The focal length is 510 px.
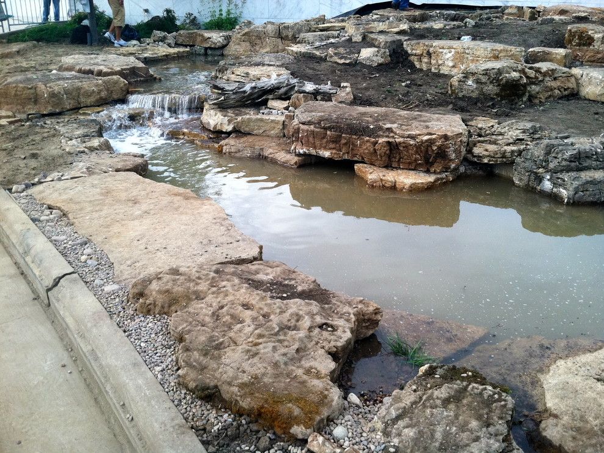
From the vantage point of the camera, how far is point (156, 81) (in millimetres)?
10431

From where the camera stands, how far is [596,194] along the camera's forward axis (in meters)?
5.18

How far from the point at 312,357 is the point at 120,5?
13.8 metres

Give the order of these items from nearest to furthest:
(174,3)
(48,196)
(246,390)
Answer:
(246,390) < (48,196) < (174,3)

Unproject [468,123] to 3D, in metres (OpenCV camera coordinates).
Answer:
(2.04, -1.27, 6.32)

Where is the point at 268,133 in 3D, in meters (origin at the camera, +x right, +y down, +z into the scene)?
(-0.48, -1.32, 7.26)

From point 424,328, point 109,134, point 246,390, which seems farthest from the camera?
point 109,134

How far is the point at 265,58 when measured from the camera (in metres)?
9.93

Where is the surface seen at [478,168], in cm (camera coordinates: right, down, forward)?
(209, -69, 611)

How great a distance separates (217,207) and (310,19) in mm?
10950

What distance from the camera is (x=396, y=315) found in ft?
11.4

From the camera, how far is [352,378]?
9.27 feet

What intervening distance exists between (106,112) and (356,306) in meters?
6.46

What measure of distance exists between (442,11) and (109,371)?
11972mm

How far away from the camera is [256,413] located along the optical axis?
231 centimetres

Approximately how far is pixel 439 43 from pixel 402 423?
7.46 metres

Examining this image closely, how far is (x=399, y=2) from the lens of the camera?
43.9 ft

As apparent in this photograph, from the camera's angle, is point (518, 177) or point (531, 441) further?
point (518, 177)

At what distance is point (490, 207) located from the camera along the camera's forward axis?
5.38 metres

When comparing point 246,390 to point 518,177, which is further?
point 518,177

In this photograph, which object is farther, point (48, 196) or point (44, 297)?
point (48, 196)

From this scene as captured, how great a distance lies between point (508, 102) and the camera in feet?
23.0

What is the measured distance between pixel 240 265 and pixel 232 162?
3.41 m
